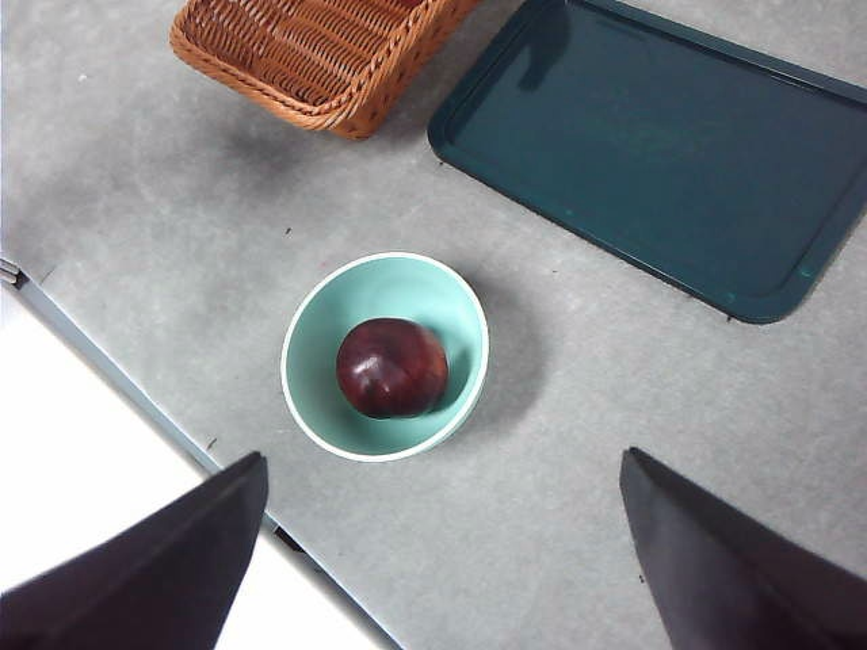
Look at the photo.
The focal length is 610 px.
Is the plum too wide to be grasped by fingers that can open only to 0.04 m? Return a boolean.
true

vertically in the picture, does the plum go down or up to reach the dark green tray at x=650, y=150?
up

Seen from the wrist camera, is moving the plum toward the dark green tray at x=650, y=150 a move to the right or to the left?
right

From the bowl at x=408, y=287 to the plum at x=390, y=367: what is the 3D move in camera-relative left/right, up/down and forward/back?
0.007 m to the left, 0.046 m down, 0.050 m back

